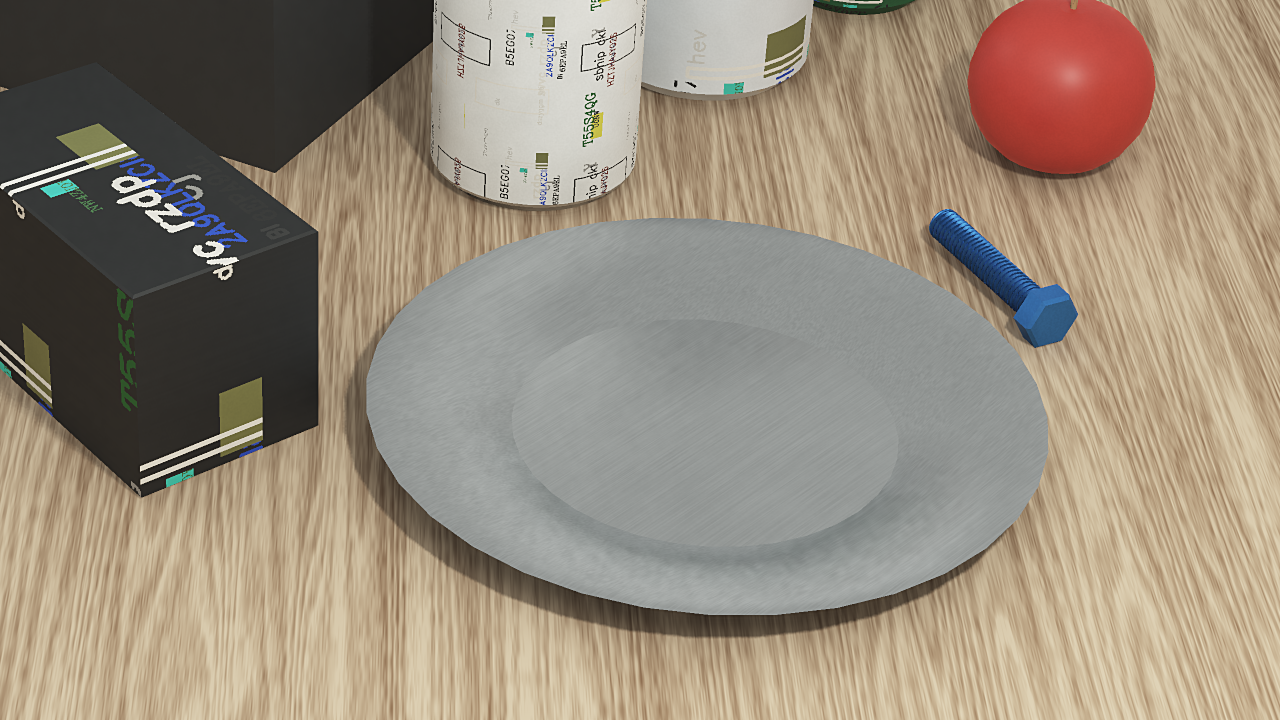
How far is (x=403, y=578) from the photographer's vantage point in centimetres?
87.1

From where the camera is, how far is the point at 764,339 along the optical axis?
0.980 metres

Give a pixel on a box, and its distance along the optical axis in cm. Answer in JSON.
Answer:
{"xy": [149, 284], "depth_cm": 85.9}

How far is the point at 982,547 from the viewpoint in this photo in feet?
2.873

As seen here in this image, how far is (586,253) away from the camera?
1.000 metres

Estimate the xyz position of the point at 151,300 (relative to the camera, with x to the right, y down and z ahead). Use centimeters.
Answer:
(-14.1, -1.7, 85.9)

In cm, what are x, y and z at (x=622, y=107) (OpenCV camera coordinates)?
(-0.6, -8.8, 103.5)

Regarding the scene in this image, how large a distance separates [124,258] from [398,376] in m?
0.104

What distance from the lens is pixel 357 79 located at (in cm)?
109.3

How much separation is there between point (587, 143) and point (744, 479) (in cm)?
16.9

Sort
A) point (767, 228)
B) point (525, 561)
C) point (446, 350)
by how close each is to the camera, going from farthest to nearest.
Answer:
point (767, 228) > point (446, 350) > point (525, 561)

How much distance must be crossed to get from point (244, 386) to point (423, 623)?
3.94 inches

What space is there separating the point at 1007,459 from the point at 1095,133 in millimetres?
185

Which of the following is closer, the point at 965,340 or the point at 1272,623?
the point at 1272,623

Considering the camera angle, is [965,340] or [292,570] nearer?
[292,570]

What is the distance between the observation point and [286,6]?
3.367ft

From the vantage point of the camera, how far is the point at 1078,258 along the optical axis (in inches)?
40.99

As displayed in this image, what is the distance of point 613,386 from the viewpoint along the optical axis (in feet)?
3.123
